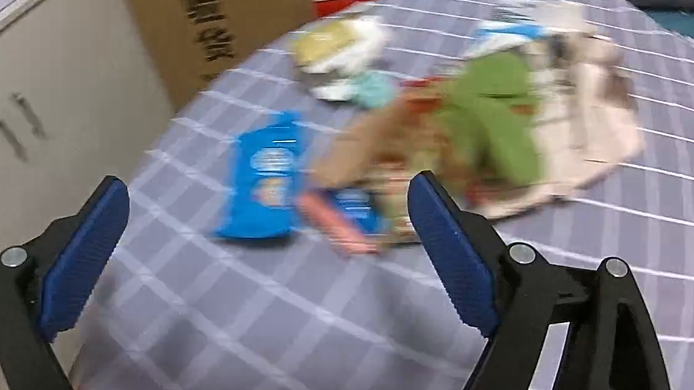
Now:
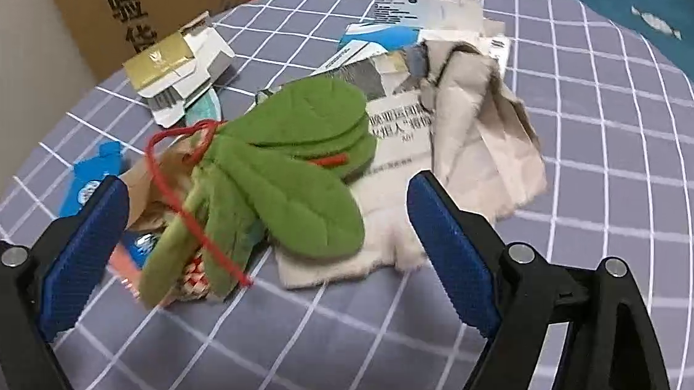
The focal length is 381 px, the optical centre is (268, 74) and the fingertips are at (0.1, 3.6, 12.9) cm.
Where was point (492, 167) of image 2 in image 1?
[609, 128]
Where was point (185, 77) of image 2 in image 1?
[357, 56]
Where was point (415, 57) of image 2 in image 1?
[551, 45]
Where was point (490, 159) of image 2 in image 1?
[607, 123]
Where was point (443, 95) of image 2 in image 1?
[581, 71]
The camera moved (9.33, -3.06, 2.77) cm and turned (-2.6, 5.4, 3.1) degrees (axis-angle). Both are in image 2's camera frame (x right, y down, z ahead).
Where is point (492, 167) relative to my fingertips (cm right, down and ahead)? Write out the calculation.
Same point in image 1: (609, 128)
Lens distortion: noticeable, but triangulation still works here
Corrected for the turn = (609, 128) rotated by (2.6, -5.4, -3.1) degrees = (550, 91)
Parallax in y = 91 - 167 = -76 px
Pixels from centre = 91 - 74 = 17 px
Depth = (focal length * move down - pixels from centre * move ahead) / parallax = (381 * (-3.06) - 17 * 2.77) / (-76) = (-1165.86 - 47.09) / (-76) = -1212.95 / (-76) = 16.0 cm
Right of the camera ~ 11.0 cm
Down from the camera ~ 4.6 cm
Offset = (right, down, depth) - fingertips = (11.0, 4.6, 16.0) - (0.1, 3.6, 12.9) = (10.9, 1.0, 3.1) cm
Between the fingers? no
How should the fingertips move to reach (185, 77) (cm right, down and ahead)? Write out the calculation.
Same point in image 1: (357, 56)
Lens distortion: small
Corrected for the turn = (357, 56) rotated by (2.6, -5.4, -3.1) degrees = (319, 35)
Parallax in x = 319 - 185 = 134 px
Pixels from centre = 319 - 268 = 51 px
Depth = (focal length * move right - pixels from centre * move ahead) / parallax = (381 * 9.33 - 51 * 2.77) / 134 = (3554.73 - 141.27) / 134 = 3413.46 / 134 = 25.5 cm
Right of the camera = (x - centre x) * depth / focal length = (185 - 268) * 25.5 / 381 = -5.6 cm
Down from the camera = (y - centre y) * depth / focal length = (77 - 74) * 25.5 / 381 = 0.2 cm
Offset = (right, down, depth) - fingertips = (-5.6, 0.2, 25.5) - (0.1, 3.6, 12.9) = (-5.7, -3.4, 12.6) cm
Between the fingers? no
